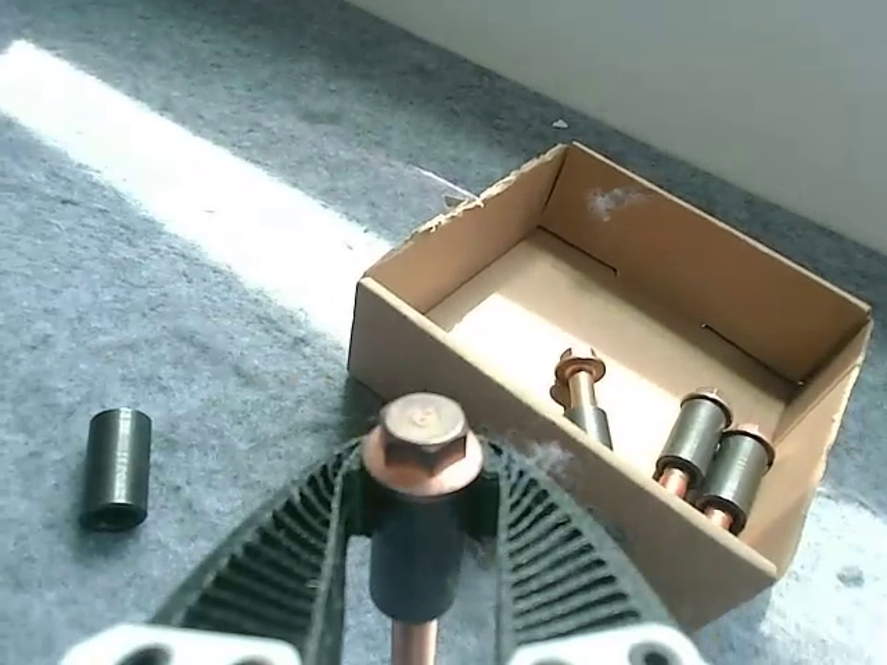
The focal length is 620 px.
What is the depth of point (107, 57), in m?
0.370
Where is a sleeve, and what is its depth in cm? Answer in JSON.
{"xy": [413, 561], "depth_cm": 11.4}
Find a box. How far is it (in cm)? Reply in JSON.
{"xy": [458, 363], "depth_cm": 20.0}
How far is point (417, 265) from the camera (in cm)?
24.4
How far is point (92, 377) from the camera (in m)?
0.222
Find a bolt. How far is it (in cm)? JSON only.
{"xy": [423, 441], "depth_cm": 10.5}
